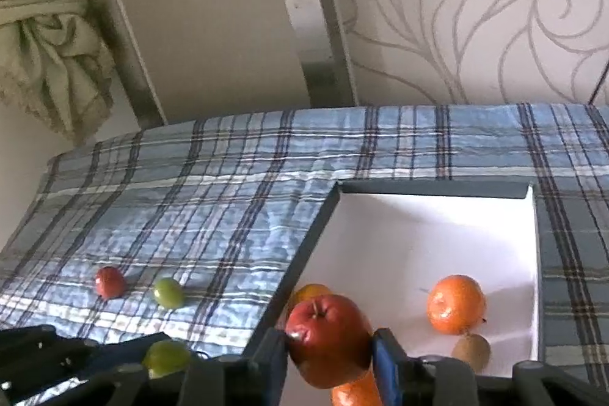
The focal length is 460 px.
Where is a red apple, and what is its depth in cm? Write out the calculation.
Position in the image: (327, 331)
Opposite edges: (314, 297), (344, 382)
Apparent size = sqrt((344 - 314)^2 + (382 - 297)^2) = 90 px
Physical size: about 2.9 cm
Depth = focal length * physical size / apparent size = 460 * 2.9 / 90 = 14.8 cm
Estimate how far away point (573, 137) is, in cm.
44.1
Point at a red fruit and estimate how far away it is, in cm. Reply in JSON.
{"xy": [110, 284], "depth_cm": 39.4}
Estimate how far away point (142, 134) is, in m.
0.617
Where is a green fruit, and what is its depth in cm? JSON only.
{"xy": [168, 291], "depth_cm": 36.9}
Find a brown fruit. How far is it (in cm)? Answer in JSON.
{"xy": [473, 350], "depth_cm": 25.3}
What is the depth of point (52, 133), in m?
0.691
